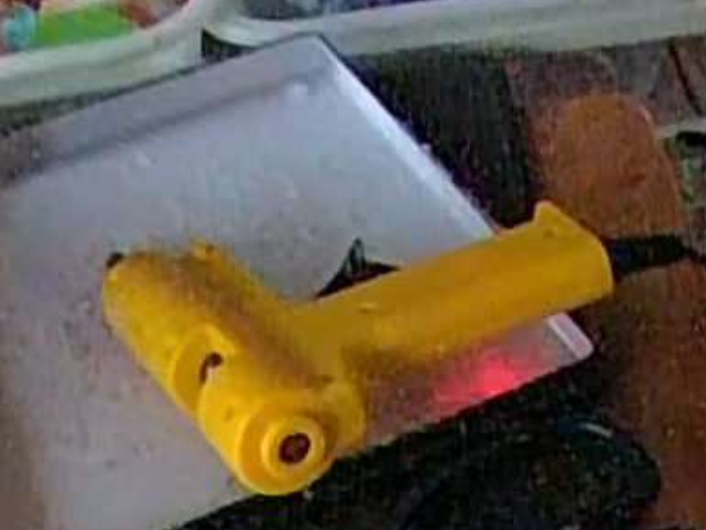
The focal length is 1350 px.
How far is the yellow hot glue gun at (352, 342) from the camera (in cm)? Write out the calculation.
Endpoints: (103, 320), (688, 254)
Real size ≈ 17.7 cm
Size in pixels = sqrt((688 - 103)^2 + (320 - 254)^2) = 589 px
Distance = focal length * real size / size in pixels = 1350 * 17.7 / 589 = 40.6 cm
